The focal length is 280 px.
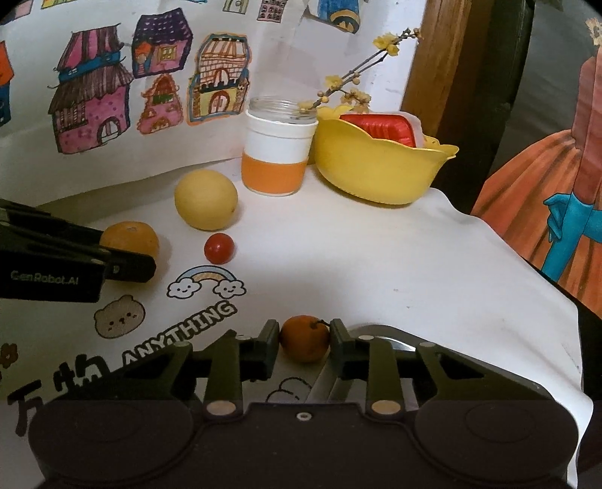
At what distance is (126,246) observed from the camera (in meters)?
0.166

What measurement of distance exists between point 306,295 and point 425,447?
0.574 feet

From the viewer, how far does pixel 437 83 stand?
1.209 feet

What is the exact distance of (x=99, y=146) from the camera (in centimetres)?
18.8

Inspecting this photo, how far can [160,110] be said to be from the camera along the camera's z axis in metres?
0.213

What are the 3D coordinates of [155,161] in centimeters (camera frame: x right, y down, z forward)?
(-14.9, -9.8, 24.3)

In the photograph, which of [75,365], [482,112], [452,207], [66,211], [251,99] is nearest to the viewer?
[75,365]

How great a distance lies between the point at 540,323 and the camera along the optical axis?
23.6 cm

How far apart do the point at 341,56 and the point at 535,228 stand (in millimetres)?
580

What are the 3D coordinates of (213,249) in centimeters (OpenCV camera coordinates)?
(-7.0, -0.8, 21.2)

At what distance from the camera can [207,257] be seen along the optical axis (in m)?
0.219

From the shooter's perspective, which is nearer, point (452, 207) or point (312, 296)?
point (312, 296)

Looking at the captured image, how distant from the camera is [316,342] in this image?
0.138 m

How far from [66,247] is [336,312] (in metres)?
0.179

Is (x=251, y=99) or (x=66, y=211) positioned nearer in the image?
(x=66, y=211)

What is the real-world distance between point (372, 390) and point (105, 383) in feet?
0.227

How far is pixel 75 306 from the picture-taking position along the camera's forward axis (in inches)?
6.00

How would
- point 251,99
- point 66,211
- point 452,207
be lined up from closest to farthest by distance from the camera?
point 66,211, point 251,99, point 452,207

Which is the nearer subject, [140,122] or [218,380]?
[218,380]

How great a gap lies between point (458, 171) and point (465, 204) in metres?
0.084

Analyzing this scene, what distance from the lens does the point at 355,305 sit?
21.6 centimetres

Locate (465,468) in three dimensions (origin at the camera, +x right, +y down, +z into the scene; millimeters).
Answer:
(29, 37, 33)

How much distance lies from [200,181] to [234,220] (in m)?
0.061
